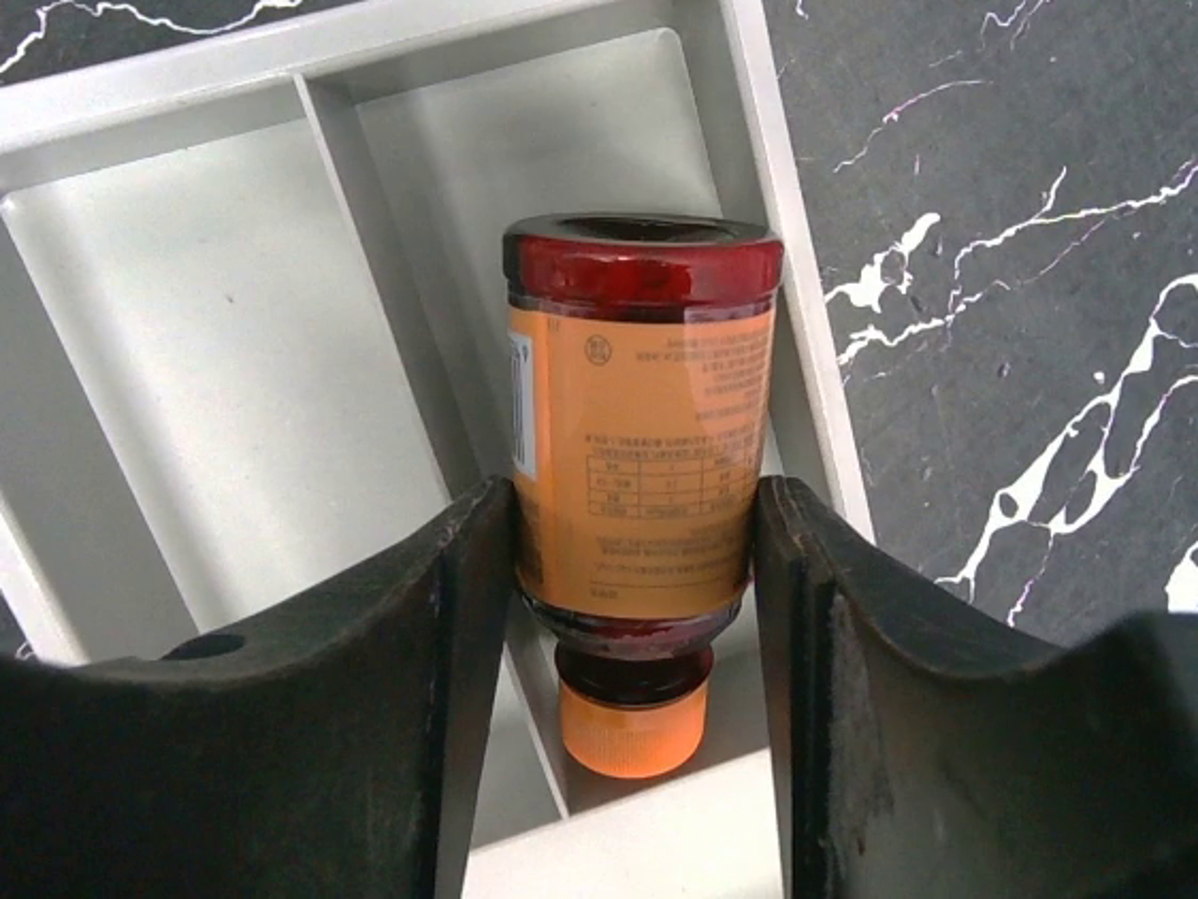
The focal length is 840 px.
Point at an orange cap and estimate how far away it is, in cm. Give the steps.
Pixel: (619, 740)
Edges: (560, 729), (701, 731)
Size in the image = sqrt((701 - 560)^2 + (731 - 729)^2) = 141 px
Physical size: about 2.6 cm
Depth = focal length * physical size / size in the image = 840 * 2.6 / 141 = 15.5 cm
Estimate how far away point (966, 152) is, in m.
0.180
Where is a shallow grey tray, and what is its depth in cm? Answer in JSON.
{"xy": [252, 292], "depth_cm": 16.0}
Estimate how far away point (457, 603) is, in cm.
9.9
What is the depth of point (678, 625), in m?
0.135
